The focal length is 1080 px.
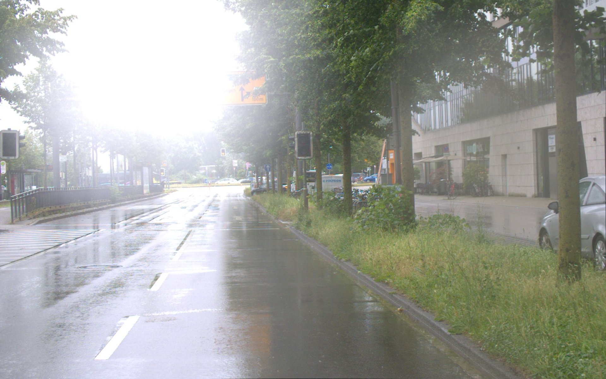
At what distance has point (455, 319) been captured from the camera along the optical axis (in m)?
10.4

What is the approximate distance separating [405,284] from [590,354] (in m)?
6.31

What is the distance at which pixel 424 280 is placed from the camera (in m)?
13.2

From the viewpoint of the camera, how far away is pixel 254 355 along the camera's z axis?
5522 centimetres

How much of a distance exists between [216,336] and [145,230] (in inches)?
254

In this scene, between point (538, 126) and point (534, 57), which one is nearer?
point (534, 57)

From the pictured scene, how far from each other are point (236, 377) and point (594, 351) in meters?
48.5

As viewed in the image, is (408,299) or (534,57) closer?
(534,57)

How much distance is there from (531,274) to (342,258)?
7.74 m

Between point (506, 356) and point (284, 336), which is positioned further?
point (284, 336)

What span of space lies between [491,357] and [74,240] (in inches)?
877

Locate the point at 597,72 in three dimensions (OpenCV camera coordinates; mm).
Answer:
(3072, -1165, 11192)

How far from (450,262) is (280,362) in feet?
137

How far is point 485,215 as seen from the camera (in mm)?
17296

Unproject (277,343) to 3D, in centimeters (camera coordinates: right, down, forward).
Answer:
(-121, 801, 5545)

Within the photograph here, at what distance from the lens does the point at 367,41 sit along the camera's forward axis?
74.1ft

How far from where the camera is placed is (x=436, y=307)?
11584 millimetres

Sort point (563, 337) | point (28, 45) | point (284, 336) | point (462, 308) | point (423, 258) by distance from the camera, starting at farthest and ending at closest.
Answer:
point (284, 336) → point (28, 45) → point (423, 258) → point (462, 308) → point (563, 337)

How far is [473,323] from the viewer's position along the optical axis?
980 centimetres

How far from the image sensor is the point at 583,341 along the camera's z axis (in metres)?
7.99

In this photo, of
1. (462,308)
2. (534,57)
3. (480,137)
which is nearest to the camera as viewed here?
(462,308)

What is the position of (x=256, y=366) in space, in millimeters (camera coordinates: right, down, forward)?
(-2267, 9181, 55190)

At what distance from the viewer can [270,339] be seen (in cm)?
5545
